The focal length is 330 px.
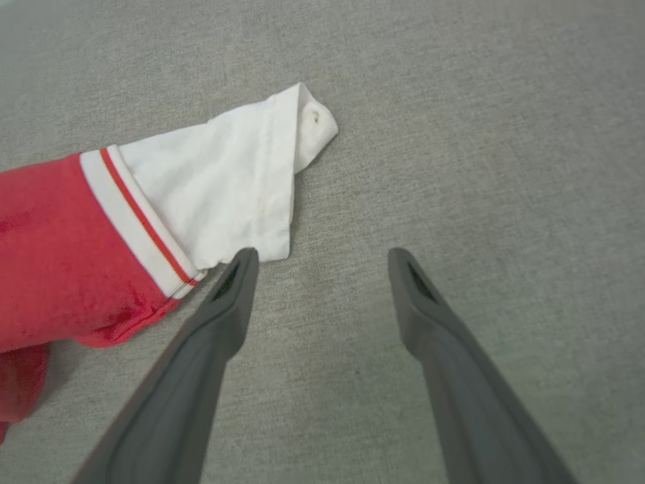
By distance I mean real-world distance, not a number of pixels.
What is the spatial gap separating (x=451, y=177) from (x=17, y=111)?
29.6 cm

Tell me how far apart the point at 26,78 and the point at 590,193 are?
37.2 centimetres

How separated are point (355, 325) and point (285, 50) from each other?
0.535 feet

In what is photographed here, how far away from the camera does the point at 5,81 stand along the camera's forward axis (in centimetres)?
24.2

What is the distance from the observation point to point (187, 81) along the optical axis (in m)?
0.199

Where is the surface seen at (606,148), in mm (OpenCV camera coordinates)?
(133, -44, 152)

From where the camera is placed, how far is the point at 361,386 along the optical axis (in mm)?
144

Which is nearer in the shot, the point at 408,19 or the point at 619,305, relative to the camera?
the point at 619,305

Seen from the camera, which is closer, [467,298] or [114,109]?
[467,298]

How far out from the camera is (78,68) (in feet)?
0.738

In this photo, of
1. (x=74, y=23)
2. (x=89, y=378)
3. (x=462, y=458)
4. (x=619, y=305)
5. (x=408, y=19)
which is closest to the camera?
(x=462, y=458)

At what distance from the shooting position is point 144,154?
0.157 meters

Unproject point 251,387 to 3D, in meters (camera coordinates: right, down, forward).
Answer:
(-0.032, 0.067, 0.150)

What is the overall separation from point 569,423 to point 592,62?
174 millimetres

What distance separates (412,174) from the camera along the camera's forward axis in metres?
0.161

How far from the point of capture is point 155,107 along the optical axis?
197 millimetres

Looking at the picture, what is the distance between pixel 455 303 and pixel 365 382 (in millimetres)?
52

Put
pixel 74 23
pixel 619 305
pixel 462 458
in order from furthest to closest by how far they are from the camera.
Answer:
pixel 74 23
pixel 619 305
pixel 462 458

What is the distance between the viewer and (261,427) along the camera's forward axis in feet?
0.480

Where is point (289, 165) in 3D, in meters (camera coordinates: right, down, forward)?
(-0.016, -0.036, 0.155)

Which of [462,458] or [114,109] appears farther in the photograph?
[114,109]

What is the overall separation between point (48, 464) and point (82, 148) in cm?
17.6

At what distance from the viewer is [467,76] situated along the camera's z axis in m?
0.171
